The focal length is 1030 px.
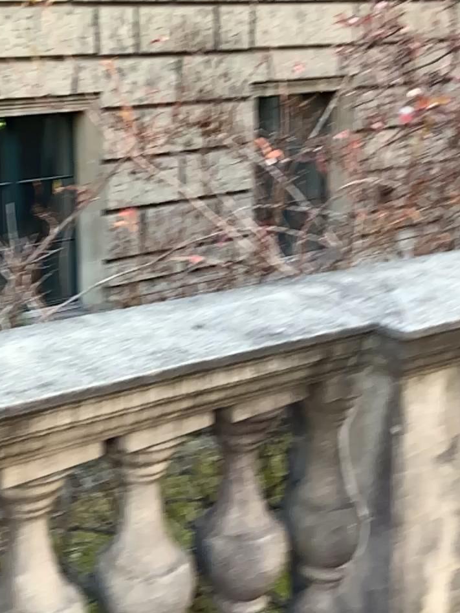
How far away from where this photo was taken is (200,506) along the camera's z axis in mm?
2231

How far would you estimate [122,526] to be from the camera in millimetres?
2025

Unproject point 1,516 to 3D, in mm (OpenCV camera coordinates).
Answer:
(-411, 376, 1865)

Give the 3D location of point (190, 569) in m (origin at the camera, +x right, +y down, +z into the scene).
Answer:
(-0.08, 0.54, 2.19)

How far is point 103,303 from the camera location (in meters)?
2.40

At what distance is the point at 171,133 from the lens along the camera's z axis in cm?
323

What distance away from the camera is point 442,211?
288 cm

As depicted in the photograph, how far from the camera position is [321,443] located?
235 centimetres

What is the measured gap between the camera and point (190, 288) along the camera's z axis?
2.51 metres

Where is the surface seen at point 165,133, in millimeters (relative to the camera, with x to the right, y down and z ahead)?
(-202, -550, 3229)

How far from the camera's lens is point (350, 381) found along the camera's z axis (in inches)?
88.2

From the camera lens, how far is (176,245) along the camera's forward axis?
290 cm
